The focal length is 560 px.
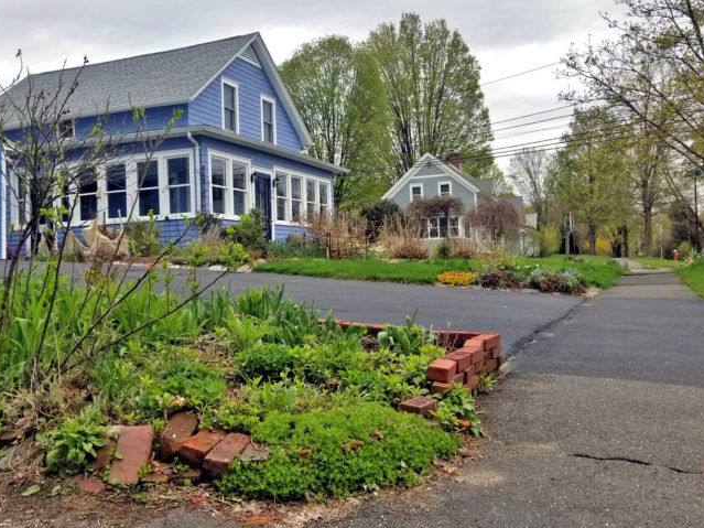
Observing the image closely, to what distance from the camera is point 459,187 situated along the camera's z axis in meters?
35.2

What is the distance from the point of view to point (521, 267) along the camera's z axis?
12.8 m

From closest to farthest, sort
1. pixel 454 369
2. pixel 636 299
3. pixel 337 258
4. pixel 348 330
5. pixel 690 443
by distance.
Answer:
1. pixel 690 443
2. pixel 454 369
3. pixel 348 330
4. pixel 636 299
5. pixel 337 258

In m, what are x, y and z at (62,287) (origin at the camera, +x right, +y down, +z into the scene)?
(-2.05, 0.16, 4.08)

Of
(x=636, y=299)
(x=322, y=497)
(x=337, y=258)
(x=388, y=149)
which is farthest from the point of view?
(x=388, y=149)

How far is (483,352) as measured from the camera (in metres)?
4.30

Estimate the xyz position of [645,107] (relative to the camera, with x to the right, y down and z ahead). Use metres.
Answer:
(9.37, -5.00, 17.66)

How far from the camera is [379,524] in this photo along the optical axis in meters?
2.27

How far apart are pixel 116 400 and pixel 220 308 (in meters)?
1.71

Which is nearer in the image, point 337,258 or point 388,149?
point 337,258

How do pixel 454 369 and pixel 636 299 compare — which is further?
pixel 636 299

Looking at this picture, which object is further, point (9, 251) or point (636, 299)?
point (636, 299)

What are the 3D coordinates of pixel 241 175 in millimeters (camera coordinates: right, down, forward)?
(-3522, -2829, 18232)

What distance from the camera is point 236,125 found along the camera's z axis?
1925 cm

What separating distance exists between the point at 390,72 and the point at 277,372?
38792 millimetres

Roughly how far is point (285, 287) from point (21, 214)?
240 inches

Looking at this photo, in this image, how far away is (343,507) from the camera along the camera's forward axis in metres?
2.42

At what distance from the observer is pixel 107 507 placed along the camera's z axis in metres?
2.38

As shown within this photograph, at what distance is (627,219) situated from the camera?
40790mm

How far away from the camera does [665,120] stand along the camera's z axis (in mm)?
16424

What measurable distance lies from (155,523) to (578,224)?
4517cm

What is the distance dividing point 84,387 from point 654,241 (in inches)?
2993

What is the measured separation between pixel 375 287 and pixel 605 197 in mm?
31904
